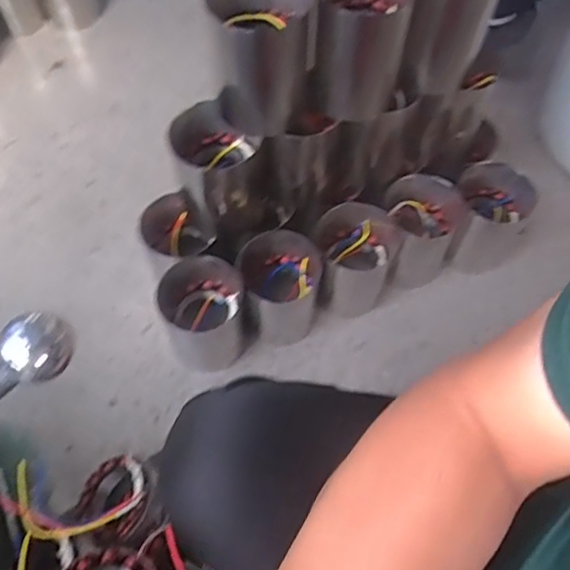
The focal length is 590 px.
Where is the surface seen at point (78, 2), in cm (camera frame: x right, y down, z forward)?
(-46.2, -63.3, 132.0)

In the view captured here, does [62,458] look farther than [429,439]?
Yes

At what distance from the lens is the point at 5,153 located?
3.677 feet

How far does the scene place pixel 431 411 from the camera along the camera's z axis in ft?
1.191

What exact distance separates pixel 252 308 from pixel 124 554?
0.384 metres

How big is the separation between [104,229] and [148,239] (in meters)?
0.265

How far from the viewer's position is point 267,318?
90.4 cm

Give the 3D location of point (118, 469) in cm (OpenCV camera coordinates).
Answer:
(-22.1, 24.3, 77.9)

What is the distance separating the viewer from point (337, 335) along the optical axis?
969 millimetres

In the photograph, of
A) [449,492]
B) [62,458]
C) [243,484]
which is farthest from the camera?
[62,458]

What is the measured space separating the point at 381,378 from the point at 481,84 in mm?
479

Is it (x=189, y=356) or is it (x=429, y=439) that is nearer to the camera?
(x=429, y=439)

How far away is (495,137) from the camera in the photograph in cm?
99.3

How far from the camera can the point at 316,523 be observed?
13.31 inches

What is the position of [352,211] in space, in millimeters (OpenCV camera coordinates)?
(105, -114, 913)

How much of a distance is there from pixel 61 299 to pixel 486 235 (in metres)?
0.701

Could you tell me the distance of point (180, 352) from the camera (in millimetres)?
949

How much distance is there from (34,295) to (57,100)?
632 millimetres

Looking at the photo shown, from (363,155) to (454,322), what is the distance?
1.058ft

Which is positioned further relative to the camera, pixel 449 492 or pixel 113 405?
pixel 113 405

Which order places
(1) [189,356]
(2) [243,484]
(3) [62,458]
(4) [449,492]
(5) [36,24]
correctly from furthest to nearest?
(5) [36,24] > (1) [189,356] > (3) [62,458] > (2) [243,484] > (4) [449,492]

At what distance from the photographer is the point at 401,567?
12.50 inches

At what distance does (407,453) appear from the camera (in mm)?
348
